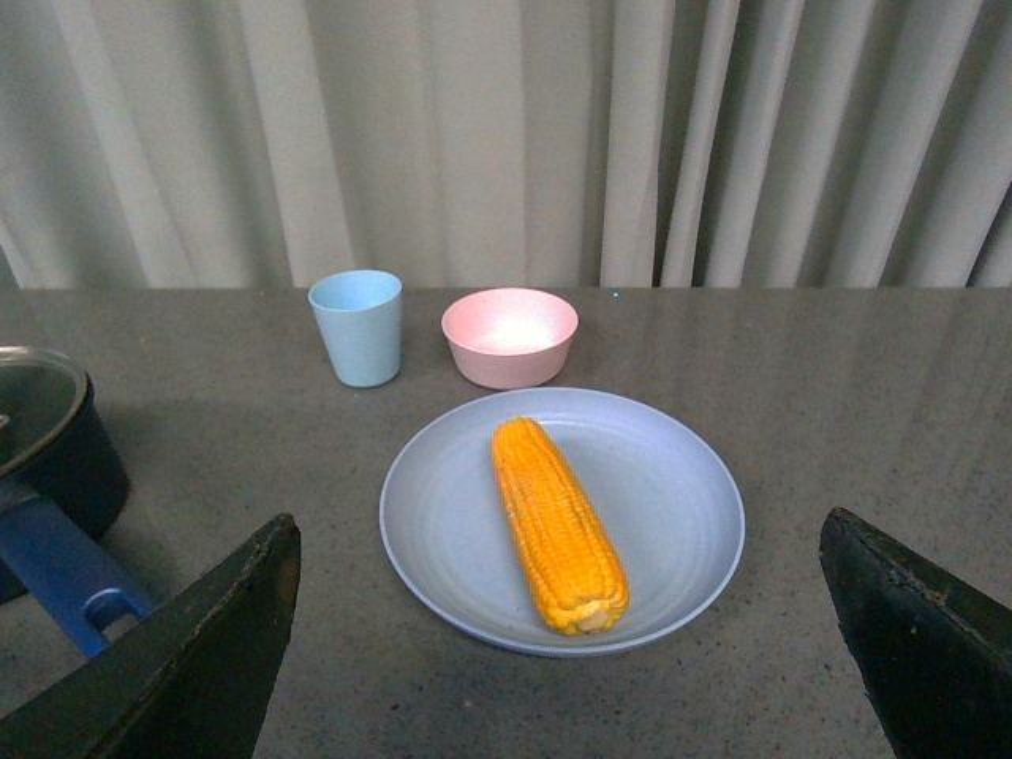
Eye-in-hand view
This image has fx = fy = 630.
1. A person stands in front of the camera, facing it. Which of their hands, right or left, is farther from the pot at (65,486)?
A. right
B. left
B
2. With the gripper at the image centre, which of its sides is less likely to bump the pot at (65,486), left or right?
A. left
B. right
B
